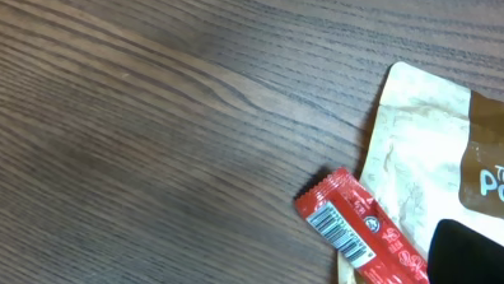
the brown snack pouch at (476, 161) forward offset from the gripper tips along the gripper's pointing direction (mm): 96
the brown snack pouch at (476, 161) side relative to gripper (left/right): right
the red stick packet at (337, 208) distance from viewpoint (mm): 206
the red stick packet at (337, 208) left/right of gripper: right
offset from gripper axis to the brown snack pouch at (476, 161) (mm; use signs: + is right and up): (133, -44)
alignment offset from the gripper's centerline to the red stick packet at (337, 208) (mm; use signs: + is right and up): (67, -68)
